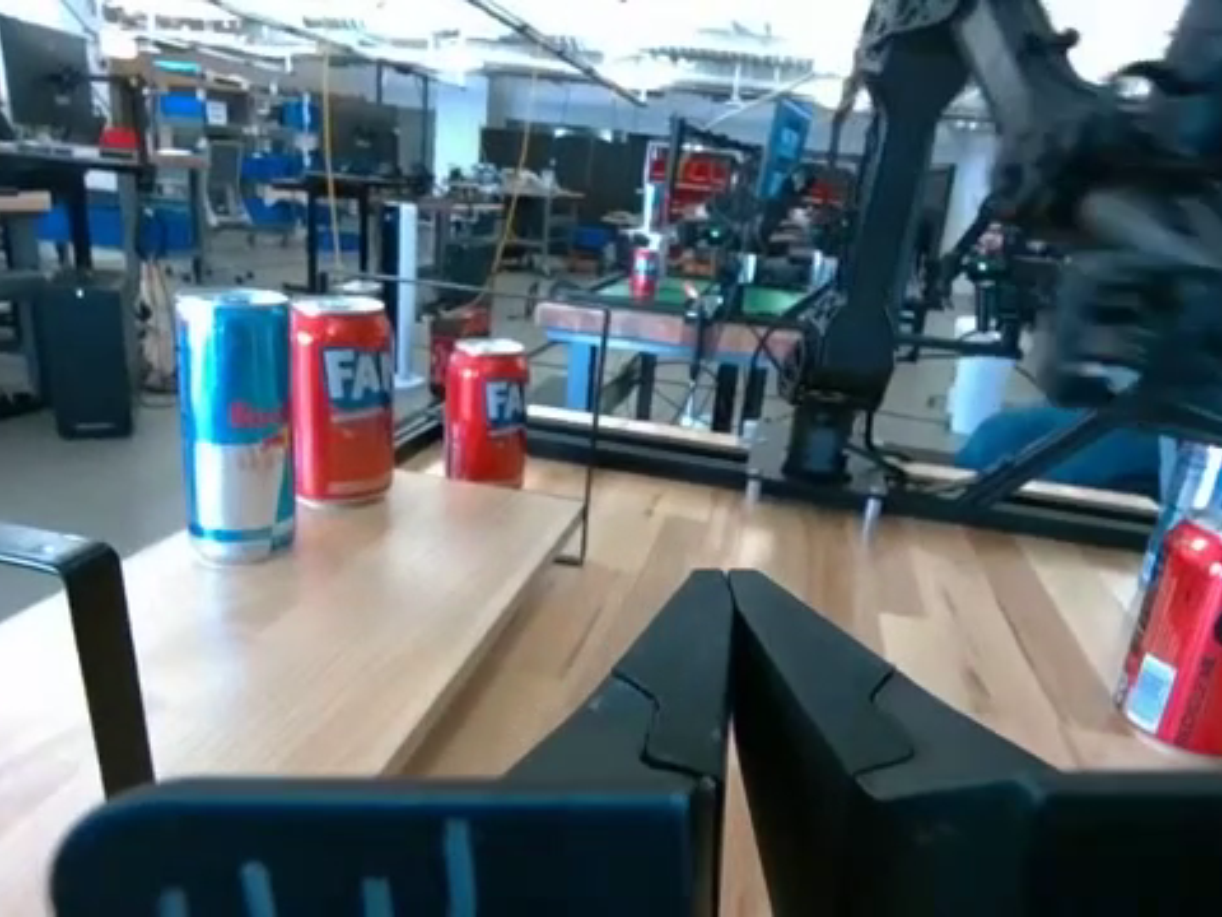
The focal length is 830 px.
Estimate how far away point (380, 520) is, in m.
0.499
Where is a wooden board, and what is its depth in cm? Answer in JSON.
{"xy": [311, 650], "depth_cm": 36.0}
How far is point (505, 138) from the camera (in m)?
4.049
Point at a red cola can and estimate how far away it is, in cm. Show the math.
Position in the image: (487, 378)
Opposite edges: (445, 411), (522, 414)
Apparent span = sqrt((522 - 445)^2 + (414 - 411)^2) = 77 px
Real span: about 6.1 cm
Depth = focal length * real span / apparent span = 830 * 6.1 / 77 = 65.8 cm
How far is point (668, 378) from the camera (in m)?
2.922
